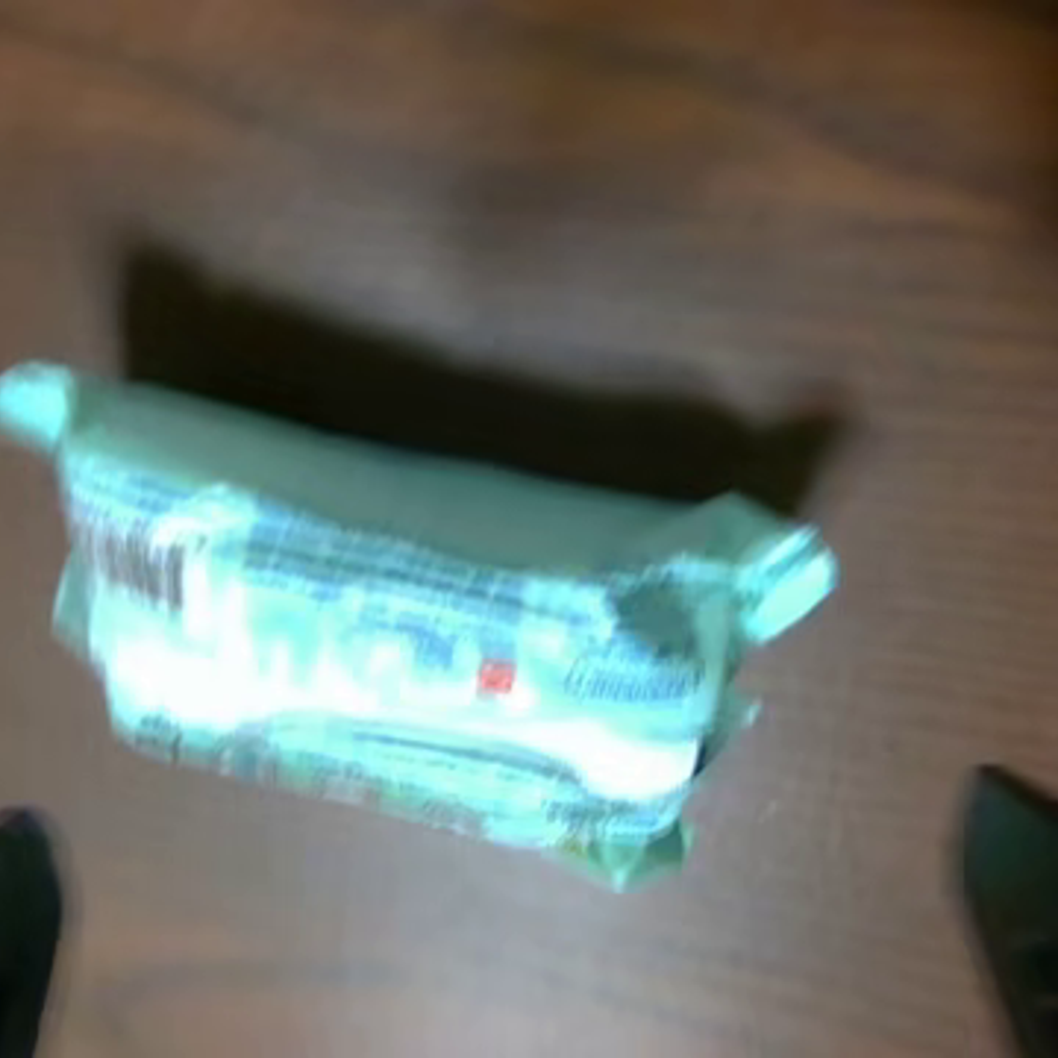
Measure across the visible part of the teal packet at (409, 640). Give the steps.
Real size ~ 11.9 cm
Endpoints: (62, 574), (754, 706)
Size in the image = sqrt((754 - 62)**2 + (706 - 574)**2) = 704 px
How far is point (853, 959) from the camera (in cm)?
19.3
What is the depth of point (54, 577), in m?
0.19
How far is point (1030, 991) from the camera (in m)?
0.09
